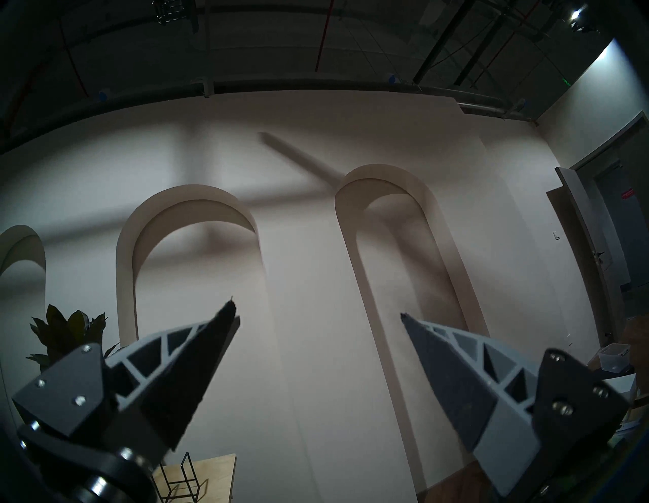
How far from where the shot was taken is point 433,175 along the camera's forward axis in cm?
184.2

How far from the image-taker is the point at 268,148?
5.369 feet

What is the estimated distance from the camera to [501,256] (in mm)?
1704

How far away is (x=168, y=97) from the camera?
1.661 m

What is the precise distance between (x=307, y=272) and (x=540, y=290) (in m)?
1.813

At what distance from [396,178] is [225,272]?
1.437m

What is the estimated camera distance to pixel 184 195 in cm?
150.6

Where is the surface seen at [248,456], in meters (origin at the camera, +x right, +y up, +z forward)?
(-0.395, -1.112, 1.176)

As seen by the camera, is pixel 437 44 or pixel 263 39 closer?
pixel 437 44

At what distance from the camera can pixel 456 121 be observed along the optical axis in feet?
7.112

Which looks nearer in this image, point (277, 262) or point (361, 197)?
point (277, 262)

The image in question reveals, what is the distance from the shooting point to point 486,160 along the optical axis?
205.8 cm

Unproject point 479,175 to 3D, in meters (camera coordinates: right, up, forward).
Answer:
(1.344, 0.645, 1.962)

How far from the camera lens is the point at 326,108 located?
1872 millimetres

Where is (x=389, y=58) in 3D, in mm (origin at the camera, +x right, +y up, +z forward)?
(1080, 3048, 3515)

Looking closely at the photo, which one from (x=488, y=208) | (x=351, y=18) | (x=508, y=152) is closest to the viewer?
(x=488, y=208)

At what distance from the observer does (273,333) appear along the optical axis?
142.2cm

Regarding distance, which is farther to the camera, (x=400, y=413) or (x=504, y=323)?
(x=504, y=323)

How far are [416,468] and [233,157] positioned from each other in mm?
2293

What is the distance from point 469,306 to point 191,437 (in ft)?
6.202

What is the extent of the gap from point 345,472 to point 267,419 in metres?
0.490

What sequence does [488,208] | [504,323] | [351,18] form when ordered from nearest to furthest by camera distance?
[504,323], [488,208], [351,18]

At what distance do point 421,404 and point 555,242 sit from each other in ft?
7.409
